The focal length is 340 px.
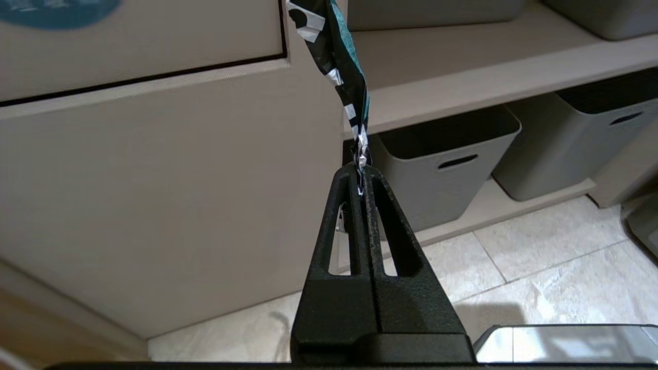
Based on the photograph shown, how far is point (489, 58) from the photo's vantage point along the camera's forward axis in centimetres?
50.0

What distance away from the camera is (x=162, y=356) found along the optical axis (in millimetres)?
642

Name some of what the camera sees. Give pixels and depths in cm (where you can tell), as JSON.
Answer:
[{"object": "built-in trash bin", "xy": [153, 169], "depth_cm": 33.8}, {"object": "blue sticker", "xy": [56, 8]}]

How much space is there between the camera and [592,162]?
2.454 ft

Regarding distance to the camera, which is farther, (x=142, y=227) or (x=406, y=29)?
(x=406, y=29)

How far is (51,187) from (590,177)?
3.542ft

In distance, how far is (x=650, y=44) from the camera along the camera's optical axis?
1.721 feet

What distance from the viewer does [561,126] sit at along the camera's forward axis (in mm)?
619

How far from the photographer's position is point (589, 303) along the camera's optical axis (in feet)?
2.31

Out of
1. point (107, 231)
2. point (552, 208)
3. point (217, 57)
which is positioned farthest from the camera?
point (552, 208)

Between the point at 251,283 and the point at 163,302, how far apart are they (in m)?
0.14

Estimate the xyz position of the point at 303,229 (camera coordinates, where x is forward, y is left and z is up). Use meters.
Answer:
(0.520, 0.039, -0.063)

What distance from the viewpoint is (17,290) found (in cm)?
36.8

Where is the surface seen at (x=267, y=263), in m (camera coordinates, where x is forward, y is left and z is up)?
(0.567, 0.103, -0.127)

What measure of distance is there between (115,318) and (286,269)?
28.5 centimetres

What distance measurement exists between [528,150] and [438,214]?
23.9cm

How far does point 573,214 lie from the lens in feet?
2.75

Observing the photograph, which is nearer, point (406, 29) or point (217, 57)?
point (217, 57)
